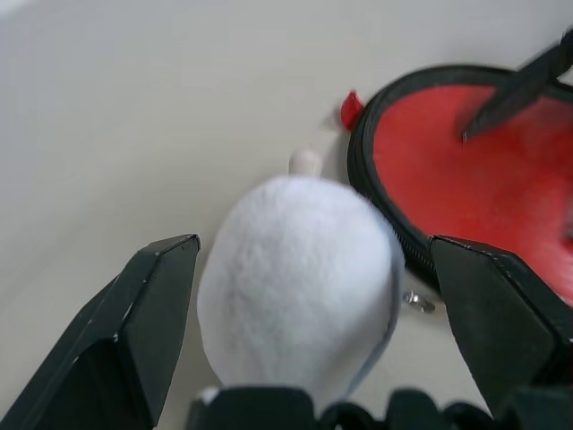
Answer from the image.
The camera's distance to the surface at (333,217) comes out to ten centimetres.
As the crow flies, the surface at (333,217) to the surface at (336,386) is five centimetres.
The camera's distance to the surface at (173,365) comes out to eight centimetres.
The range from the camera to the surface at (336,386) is nine centimetres.
